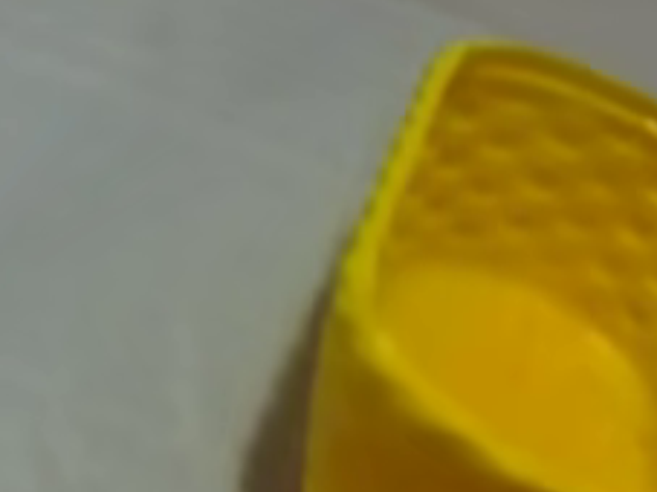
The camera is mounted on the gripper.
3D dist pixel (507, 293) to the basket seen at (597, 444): 7.7 centimeters.
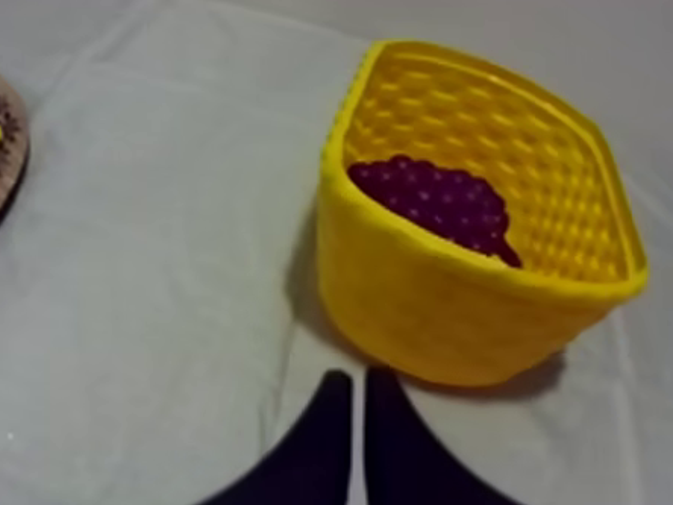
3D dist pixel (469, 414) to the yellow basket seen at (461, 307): 8.8 centimeters.
